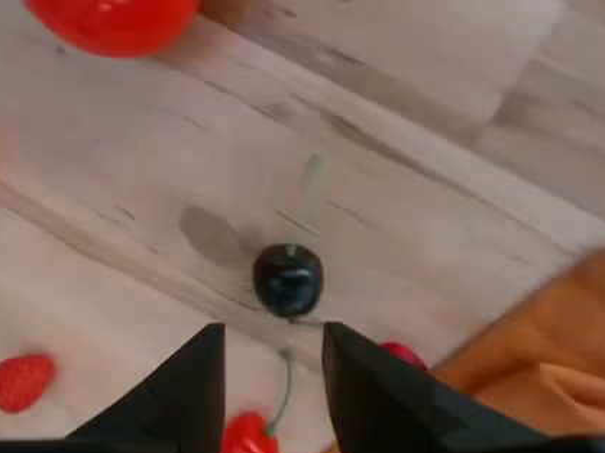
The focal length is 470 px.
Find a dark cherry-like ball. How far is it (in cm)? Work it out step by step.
Location: (287, 274)
Edge pixels: (288, 245), (288, 319)
Size in pixels = 319 - 245 = 74 px
True size: about 2.5 cm
Depth = focal length * true size / size in pixels = 470 * 2.5 / 74 = 15.9 cm
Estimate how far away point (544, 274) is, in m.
0.148
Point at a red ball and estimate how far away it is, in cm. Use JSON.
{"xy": [248, 443], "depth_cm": 17.8}
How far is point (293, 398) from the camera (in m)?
0.186
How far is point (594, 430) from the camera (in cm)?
14.1
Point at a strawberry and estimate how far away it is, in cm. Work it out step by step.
Location: (19, 378)
Edge pixels: (3, 362), (39, 397)
Size in pixels = sqrt((39 - 3)^2 + (397 - 362)^2) = 50 px
True size: about 2.2 cm
Depth = focal length * true size / size in pixels = 470 * 2.2 / 50 = 20.7 cm
